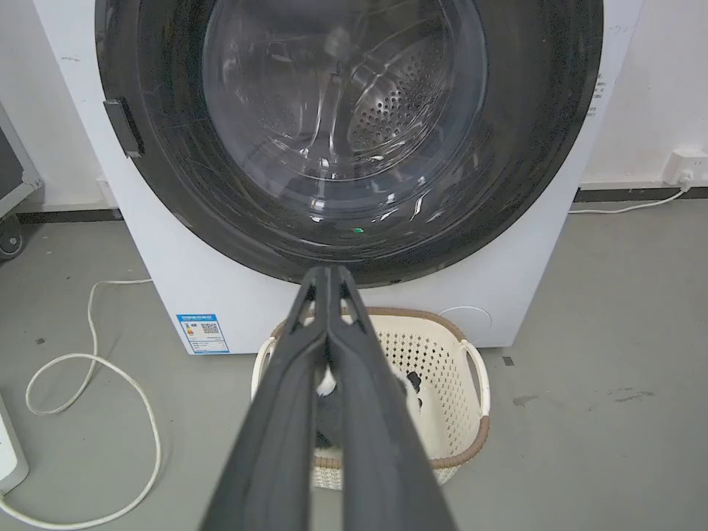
1. What is the true 3D distance from the point at (273,244) to the point at (30,248)? I need it in centimeters.
103.6
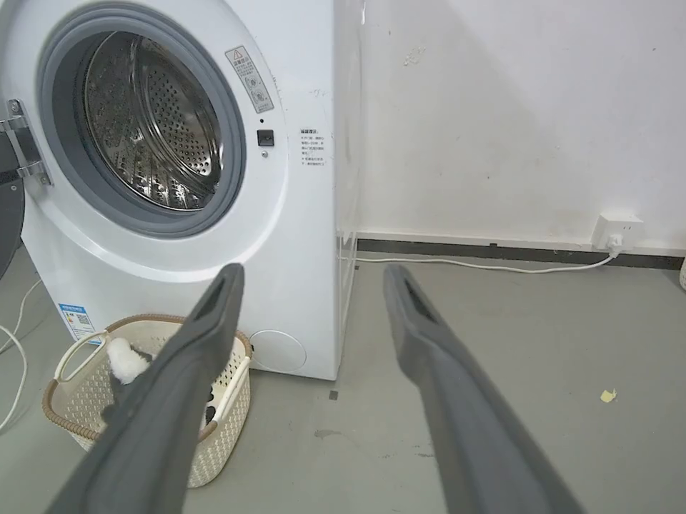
2. What is the true 3D distance from the point at (659,406) to the white washing machine seen at (306,235)? I need it in centimeters.
71.2
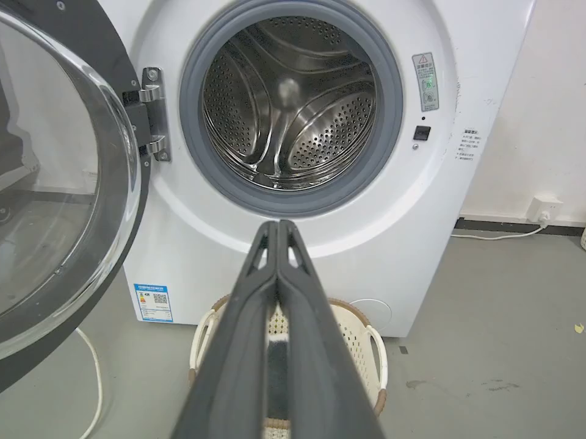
3. What is the true 3D distance from the point at (467,238) to the white washing machine seen at (417,201)? I need it in centimeters.
75.8
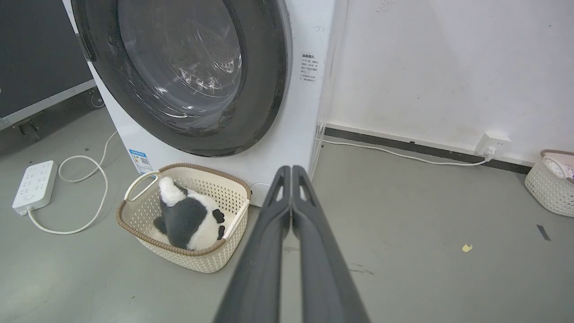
4. What is the true 3D distance from the point at (193,44) to the door seen at (179,72)? I need it in centimeters.
8.6
